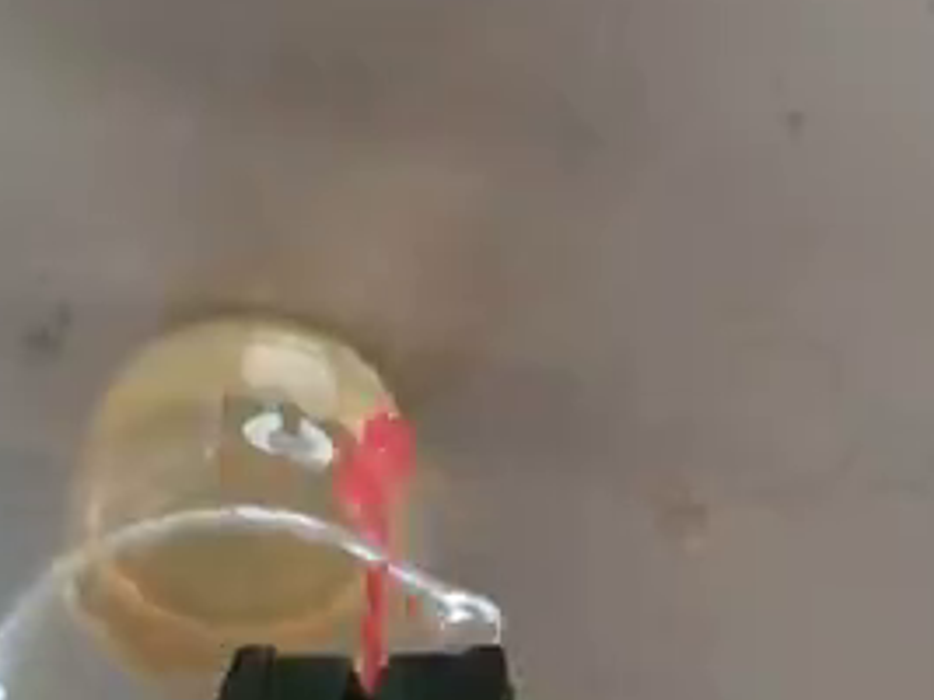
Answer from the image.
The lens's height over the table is 266 mm.
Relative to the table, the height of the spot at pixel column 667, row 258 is 0 mm.
